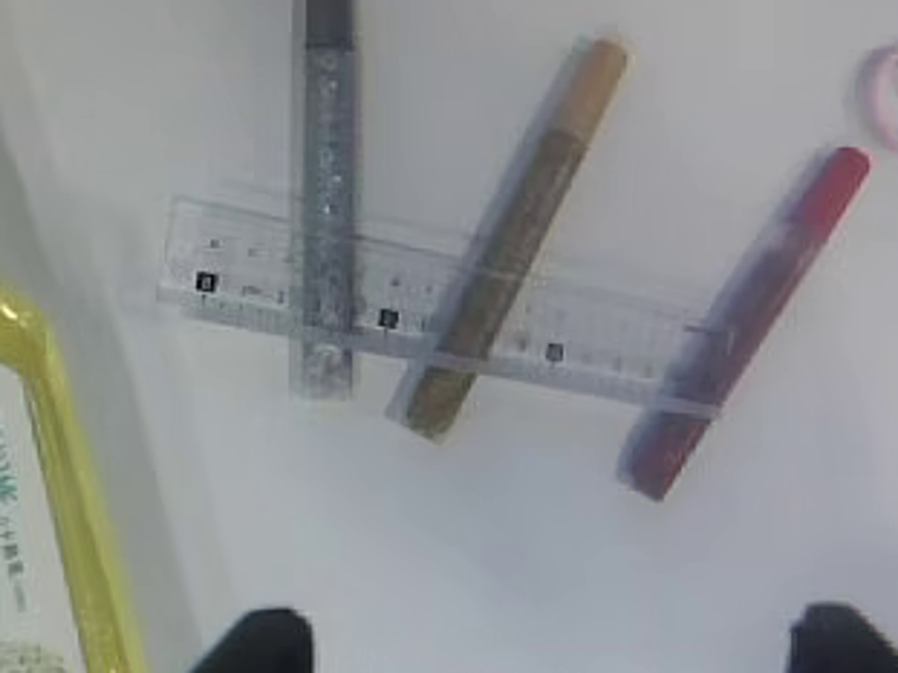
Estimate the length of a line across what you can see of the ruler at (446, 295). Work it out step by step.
True size ≈ 3.2 cm
Edge pixels: (433, 364), (455, 256)
Size in pixels = √((455 - 433)² + (364 - 256)²) = 110 px
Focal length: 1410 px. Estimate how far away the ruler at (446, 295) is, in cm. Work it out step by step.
Depth = focal length × true size / size in pixels = 1410 × 3.2 / 110 = 41.0 cm
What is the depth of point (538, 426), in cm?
42.2
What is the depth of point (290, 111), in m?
0.403
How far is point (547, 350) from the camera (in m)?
0.415
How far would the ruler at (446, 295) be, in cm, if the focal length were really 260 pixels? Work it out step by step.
Depth = focal length × true size / size in pixels = 260 × 3.2 / 110 = 7.6 cm
